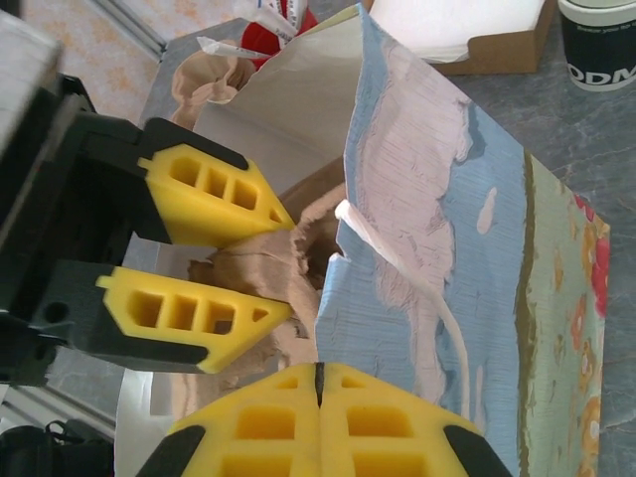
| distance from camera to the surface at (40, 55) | 0.078 metres |
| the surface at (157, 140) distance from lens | 0.137 metres |
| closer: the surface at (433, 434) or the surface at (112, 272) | the surface at (433, 434) |
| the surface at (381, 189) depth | 0.115 metres |
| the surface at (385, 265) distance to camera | 0.112 metres |
